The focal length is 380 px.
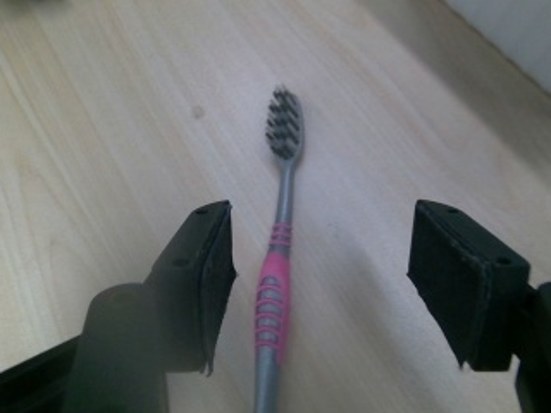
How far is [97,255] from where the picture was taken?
15.8 cm

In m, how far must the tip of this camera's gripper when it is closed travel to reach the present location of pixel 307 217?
0.043

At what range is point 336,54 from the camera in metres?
0.174

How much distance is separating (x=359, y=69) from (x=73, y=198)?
140mm

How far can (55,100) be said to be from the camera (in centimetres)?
18.1

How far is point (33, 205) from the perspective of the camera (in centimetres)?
16.7

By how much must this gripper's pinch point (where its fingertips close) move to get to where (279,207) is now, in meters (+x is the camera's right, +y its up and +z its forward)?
(-0.011, 0.006, 0.042)

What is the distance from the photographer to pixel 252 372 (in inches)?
5.53

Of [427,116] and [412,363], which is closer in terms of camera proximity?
[412,363]

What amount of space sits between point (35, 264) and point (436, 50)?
0.200 m

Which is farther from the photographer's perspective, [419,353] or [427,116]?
[427,116]

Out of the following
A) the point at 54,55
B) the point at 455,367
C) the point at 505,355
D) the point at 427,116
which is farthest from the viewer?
the point at 54,55

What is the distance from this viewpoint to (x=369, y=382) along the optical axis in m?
0.136

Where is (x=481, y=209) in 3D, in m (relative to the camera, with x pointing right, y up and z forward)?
(0.084, -0.001, 0.148)

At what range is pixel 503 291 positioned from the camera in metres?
0.067

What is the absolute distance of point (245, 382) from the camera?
0.140 metres

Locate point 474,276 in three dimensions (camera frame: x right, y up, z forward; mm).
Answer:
(38, -13, 70)

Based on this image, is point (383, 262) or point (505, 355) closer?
point (505, 355)

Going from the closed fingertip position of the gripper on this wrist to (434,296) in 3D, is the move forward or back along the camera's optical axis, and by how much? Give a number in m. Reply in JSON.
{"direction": "back", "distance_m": 0.024}

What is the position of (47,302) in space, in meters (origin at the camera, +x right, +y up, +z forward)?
(-0.093, -0.039, 0.155)

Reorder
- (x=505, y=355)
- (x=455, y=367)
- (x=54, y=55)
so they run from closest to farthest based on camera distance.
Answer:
(x=505, y=355) → (x=455, y=367) → (x=54, y=55)

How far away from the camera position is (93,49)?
0.189 meters

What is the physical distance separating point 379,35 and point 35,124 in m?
0.167

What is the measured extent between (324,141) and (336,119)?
0.040 feet

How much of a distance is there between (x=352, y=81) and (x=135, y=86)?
10.3 centimetres

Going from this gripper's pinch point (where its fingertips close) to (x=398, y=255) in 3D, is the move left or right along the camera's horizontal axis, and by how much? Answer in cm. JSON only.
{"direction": "right", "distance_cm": 3.6}

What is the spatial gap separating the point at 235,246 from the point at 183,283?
0.278 feet
